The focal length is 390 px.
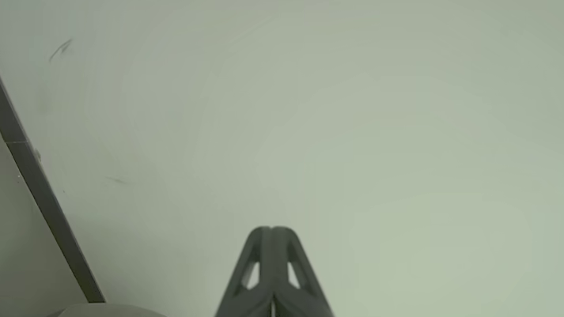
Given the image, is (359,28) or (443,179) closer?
(359,28)

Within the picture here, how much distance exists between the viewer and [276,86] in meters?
0.691

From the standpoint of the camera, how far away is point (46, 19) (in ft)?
2.070

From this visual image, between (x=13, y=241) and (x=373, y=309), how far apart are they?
32.63 inches

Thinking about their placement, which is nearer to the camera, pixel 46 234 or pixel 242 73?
pixel 242 73

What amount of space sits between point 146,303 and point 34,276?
0.270 meters

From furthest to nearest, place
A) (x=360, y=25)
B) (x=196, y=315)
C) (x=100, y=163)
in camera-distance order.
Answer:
(x=196, y=315) > (x=100, y=163) > (x=360, y=25)

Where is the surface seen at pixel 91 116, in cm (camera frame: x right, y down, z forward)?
(-34.9, -7.7, 71.4)

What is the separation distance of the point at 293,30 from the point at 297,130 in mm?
177

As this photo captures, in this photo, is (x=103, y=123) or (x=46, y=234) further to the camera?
(x=46, y=234)

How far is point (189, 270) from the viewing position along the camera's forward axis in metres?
0.903

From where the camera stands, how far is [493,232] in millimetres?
834

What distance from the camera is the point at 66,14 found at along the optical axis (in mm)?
628

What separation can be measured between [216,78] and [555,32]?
0.563 meters

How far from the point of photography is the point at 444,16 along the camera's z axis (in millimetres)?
628

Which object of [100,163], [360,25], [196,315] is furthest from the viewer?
[196,315]

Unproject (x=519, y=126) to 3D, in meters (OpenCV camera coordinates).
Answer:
(0.437, -0.058, 0.715)

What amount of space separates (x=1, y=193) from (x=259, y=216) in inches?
19.96

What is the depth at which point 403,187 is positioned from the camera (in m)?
0.784

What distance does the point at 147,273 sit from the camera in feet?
2.977

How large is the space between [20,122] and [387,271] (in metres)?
0.825

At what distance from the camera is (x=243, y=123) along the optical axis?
2.372ft

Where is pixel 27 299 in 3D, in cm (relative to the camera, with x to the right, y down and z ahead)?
(-53.0, 29.3, 77.7)
